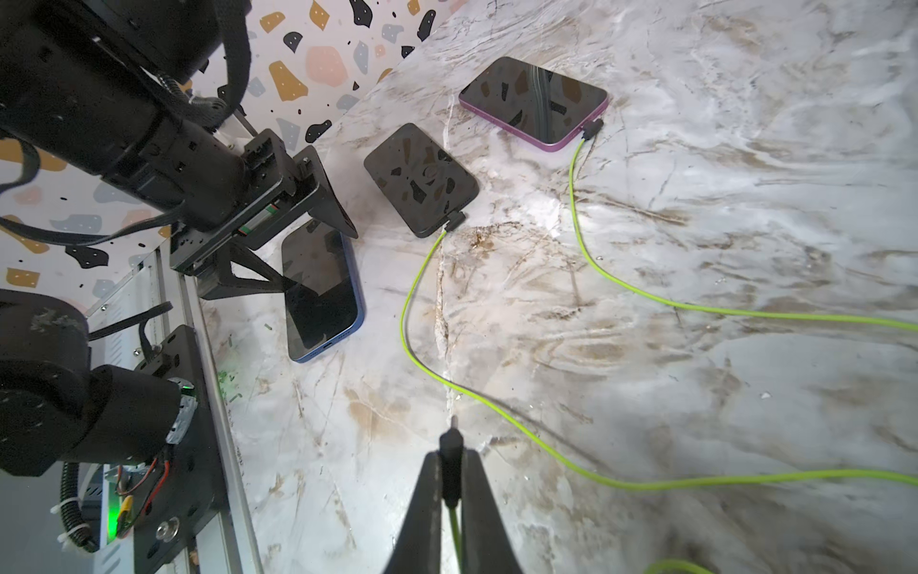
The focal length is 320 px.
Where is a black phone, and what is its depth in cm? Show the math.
Location: (420, 179)
Opposite edges: (392, 205), (451, 156)
Size in pixels = √((451 - 392)² + (205 - 156)²) = 77 px
Actual size ≈ 7.2 cm
Distance = focal length · actual size / size in pixels = 320 · 7.2 / 77 = 29.9 cm
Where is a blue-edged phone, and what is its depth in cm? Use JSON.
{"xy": [321, 292], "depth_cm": 29.0}
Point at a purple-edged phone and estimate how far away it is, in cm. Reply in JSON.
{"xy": [534, 102], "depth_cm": 30.2}
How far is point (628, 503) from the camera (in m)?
0.15
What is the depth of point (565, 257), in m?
0.22
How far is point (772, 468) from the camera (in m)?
0.14
